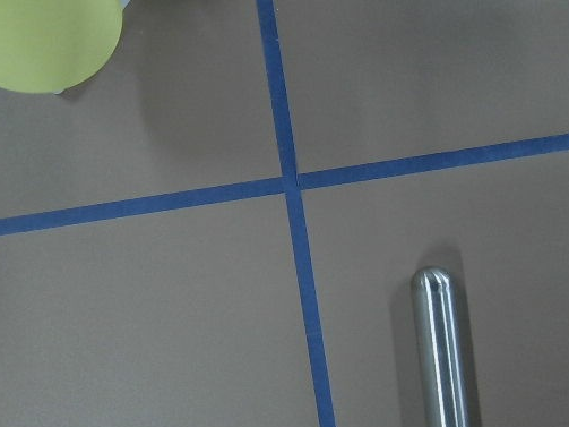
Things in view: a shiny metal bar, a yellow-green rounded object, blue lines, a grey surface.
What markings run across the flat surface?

Blue straight lines cross each other on it.

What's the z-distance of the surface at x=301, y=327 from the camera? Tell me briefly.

About 32.0 cm from the camera.

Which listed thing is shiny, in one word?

Bar

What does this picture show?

A grey surface is divided by crossing blue lines, with a shiny round-ended metal bar at the lower right and part of a yellow-green rounded object at the upper left.

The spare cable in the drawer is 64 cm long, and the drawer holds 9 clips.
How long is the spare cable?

64 cm

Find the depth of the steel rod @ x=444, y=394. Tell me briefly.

Estimated at 31.2 cm.

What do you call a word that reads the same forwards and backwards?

It is called a palindrome.

